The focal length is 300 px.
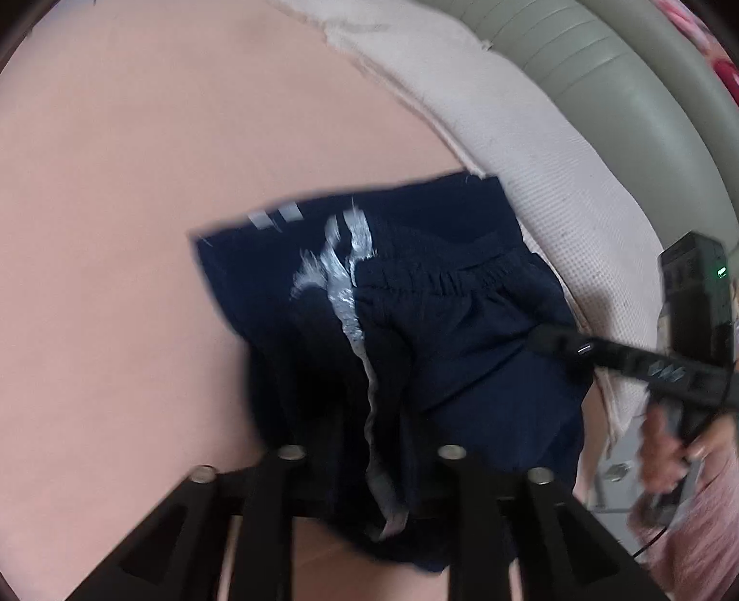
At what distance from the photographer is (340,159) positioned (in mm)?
227

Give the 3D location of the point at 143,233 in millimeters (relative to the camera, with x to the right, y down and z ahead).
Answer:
(-135, -42, 138)

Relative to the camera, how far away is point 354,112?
265 millimetres

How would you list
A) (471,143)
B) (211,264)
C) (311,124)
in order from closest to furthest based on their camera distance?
(211,264), (311,124), (471,143)

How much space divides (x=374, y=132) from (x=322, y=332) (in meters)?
0.22

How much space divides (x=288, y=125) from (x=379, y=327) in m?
0.19

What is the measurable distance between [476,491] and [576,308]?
0.31 metres

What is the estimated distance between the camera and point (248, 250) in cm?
15.8

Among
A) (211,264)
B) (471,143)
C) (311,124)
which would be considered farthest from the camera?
(471,143)

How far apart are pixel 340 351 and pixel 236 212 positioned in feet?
0.36

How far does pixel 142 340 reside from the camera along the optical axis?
12.0 cm

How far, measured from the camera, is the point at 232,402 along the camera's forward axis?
0.429 feet

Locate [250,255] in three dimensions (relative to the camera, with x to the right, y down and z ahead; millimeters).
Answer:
(-67, -26, 158)

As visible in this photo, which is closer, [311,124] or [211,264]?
[211,264]

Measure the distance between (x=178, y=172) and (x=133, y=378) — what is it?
13.7 centimetres

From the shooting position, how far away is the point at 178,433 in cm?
11.2

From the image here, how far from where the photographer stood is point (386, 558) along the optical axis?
12.2cm

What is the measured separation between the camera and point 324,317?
0.15m

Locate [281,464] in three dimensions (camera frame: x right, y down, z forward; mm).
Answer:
(-24, 44, 70)

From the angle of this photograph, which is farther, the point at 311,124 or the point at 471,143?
the point at 471,143

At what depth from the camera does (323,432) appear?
0.293 ft
